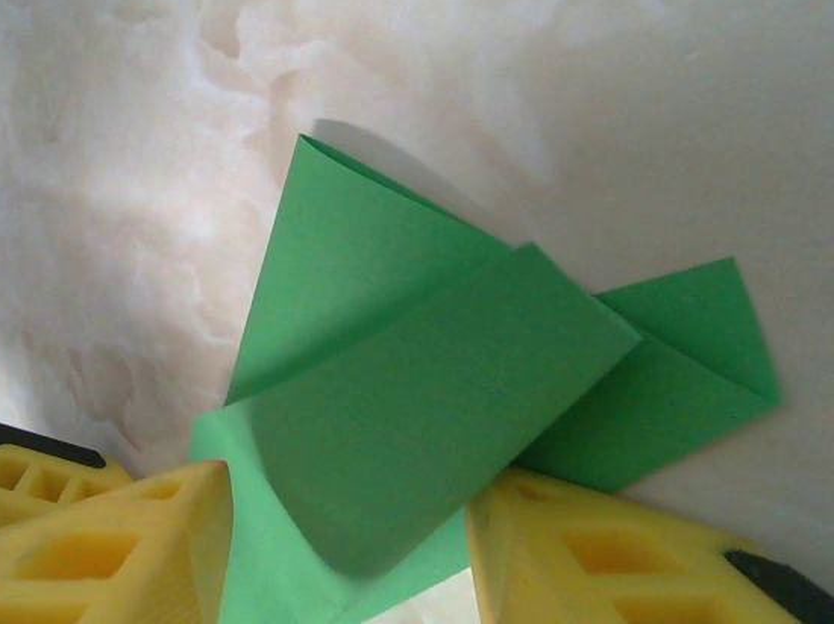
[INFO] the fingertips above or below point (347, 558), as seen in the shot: above
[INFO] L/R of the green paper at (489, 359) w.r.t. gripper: right
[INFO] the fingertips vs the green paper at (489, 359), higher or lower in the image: lower
